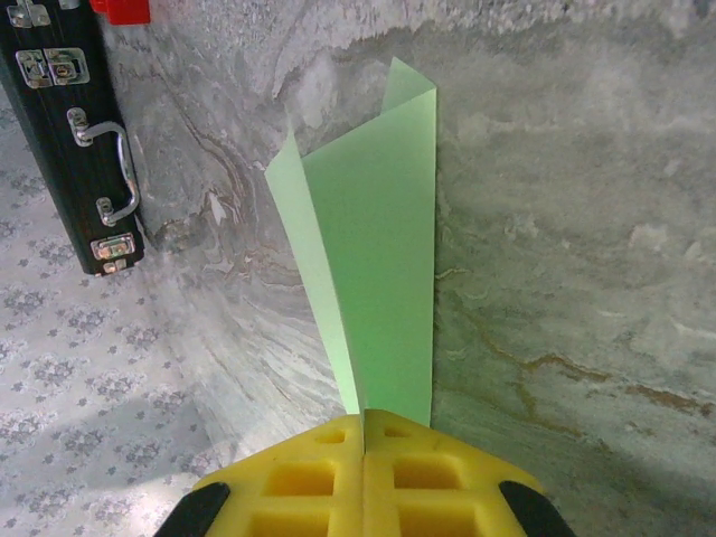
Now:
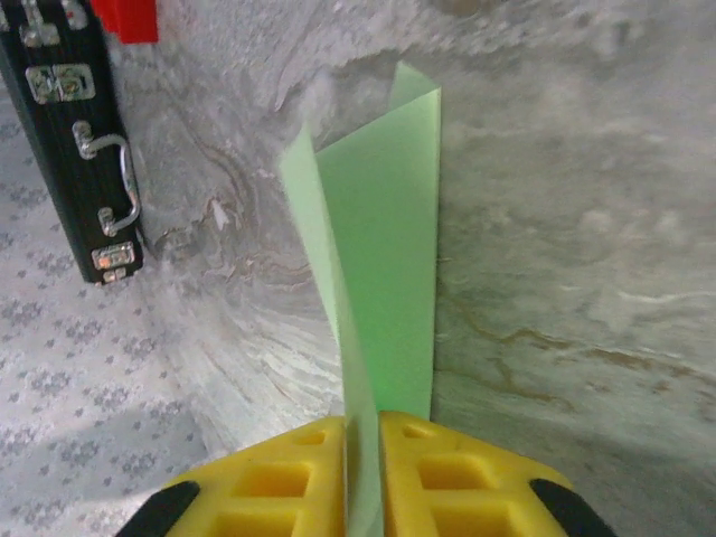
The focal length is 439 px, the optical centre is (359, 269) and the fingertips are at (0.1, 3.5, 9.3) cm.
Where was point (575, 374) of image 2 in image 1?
[612, 411]
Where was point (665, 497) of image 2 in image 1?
out of view
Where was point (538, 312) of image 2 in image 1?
[570, 338]
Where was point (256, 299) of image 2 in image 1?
[255, 297]
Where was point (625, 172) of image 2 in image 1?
[693, 181]
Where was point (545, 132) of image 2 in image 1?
[591, 127]
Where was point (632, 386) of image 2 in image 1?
[684, 432]
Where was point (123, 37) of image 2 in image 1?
[112, 17]
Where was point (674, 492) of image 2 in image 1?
out of view
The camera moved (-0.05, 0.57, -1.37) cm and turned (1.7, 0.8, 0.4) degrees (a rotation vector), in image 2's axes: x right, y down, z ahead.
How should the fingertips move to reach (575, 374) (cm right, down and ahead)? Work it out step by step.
In image 1: (612, 411)
Lens distortion: small
Corrected for the turn = (612, 411) rotated by (-1.7, -0.8, -0.4) degrees = (607, 423)
Disparity in y = 423 - 374 = 49 px
Pixels from centre = 423 - 269 = 154 px
Depth = (focal length × move down - pixels from centre × move ahead) / disparity = (439 × 0.57 - 154 × (-1.37)) / 49 = (250.23 - (-210.98)) / 49 = 461.21 / 49 = 9.4 cm
Right of the camera = (x - centre x) × depth / focal length = (575 - 359) × 9.4 / 439 = 4.6 cm
Down from the camera = (y - centre y) × depth / focal length = (374 - 269) × 9.4 / 439 = 2.2 cm
Offset = (right, down, depth) - fingertips = (4.6, 2.2, 9.4) - (0.1, 3.5, 9.3) = (4.5, -1.3, 0.1) cm
Would closing now pinch that exact spot? maybe
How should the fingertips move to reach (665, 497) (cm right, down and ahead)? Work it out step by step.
In image 1: out of view, so can't triangulate
Estimated depth ≈ 8.8 cm
Right of the camera = (x - centre x) × depth / focal length = (665 - 359) × 8.8 / 439 = 6.1 cm
Down from the camera = (y - centre y) × depth / focal length = (497 - 269) × 8.8 / 439 = 4.6 cm
Offset = (right, down, depth) - fingertips = (6.1, 4.6, 8.8) - (0.1, 3.5, 9.3) = (6.0, 1.1, -0.5) cm
Would closing now pinch that exact spot? no
